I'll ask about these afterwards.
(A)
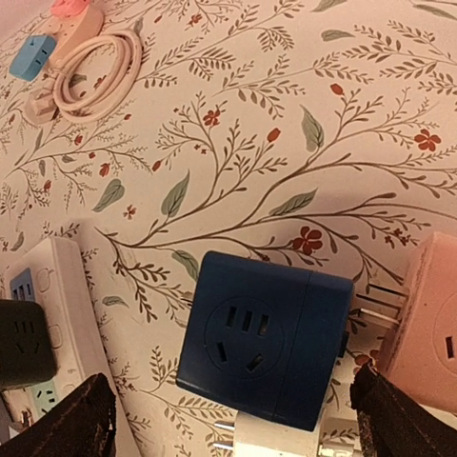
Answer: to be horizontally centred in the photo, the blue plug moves right.
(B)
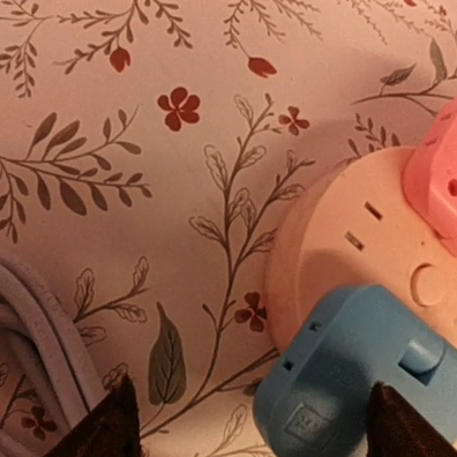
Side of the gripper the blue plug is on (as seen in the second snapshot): right
